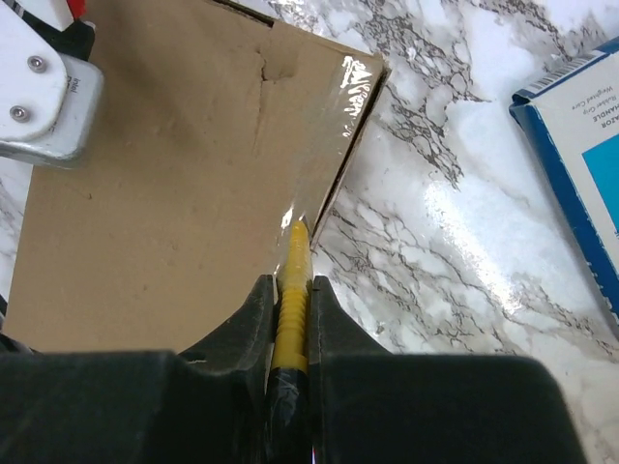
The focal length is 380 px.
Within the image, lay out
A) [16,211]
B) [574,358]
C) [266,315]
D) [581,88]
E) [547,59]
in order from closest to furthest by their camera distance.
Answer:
1. [266,315]
2. [581,88]
3. [547,59]
4. [574,358]
5. [16,211]

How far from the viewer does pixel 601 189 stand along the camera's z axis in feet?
0.707

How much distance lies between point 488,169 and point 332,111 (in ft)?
0.385

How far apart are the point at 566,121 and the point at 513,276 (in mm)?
107

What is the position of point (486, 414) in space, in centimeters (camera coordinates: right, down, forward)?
(1.7, 1.8, 3.7)

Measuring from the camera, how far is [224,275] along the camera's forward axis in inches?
8.98

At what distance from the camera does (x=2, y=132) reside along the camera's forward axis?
0.132 meters

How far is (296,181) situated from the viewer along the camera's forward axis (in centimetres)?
21.5

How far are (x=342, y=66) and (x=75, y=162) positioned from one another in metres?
0.136

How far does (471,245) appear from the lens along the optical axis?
26.3 centimetres

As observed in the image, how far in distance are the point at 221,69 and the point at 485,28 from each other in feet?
0.535

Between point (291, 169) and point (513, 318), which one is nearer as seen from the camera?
point (291, 169)

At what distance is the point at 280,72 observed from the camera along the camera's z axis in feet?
0.665

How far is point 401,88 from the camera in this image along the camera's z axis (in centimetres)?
24.8

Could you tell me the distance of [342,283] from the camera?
0.285m

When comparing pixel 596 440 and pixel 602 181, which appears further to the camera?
pixel 596 440

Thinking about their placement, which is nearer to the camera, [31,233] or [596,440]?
[31,233]

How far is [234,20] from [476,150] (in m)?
0.167

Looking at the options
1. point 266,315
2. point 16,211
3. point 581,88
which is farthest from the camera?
point 16,211

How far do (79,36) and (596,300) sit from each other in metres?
0.329

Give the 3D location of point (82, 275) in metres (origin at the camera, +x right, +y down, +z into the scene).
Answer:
(-0.152, 0.027, 0.249)

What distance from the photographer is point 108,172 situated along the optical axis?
9.02 inches

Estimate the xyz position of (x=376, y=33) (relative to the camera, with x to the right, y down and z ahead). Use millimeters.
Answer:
(42, -130, 243)
